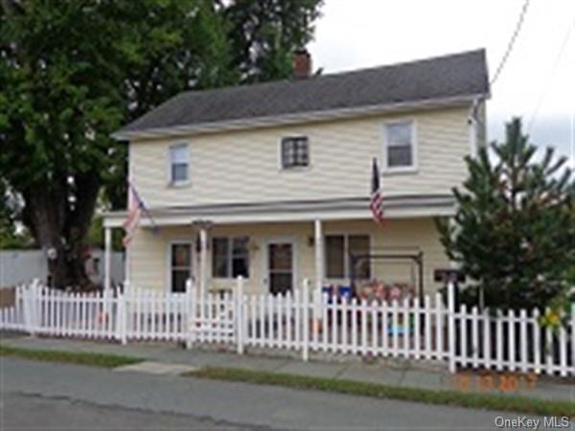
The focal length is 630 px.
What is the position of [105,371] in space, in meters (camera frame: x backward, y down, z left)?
(-10.53, 2.59, 3.01)

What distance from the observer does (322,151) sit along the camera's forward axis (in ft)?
56.1

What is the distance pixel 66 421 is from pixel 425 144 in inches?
442

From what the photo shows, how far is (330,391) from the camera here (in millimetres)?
8992

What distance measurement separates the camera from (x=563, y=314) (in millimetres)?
9680

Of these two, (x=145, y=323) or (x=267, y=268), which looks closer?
(x=145, y=323)

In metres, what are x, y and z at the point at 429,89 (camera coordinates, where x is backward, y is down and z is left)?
(-16.41, -3.26, -3.68)

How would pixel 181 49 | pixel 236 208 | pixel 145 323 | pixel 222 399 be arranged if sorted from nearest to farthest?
pixel 222 399, pixel 145 323, pixel 236 208, pixel 181 49

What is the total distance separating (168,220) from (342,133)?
531 cm

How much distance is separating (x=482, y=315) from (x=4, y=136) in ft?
58.5

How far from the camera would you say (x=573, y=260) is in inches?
400

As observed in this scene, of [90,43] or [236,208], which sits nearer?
[236,208]

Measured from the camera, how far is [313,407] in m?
8.09

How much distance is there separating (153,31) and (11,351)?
1509 centimetres

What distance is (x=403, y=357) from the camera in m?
10.9

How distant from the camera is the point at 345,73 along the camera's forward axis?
68.8 feet

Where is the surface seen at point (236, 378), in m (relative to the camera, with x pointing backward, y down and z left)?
(-9.77, 2.52, 0.79)

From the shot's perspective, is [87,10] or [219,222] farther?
[87,10]

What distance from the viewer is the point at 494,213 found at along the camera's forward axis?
1027 centimetres

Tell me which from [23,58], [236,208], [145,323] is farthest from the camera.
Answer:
[23,58]

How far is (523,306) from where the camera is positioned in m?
10.4

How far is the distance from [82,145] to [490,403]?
1727 centimetres

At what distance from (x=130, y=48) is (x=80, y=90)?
2.59 meters
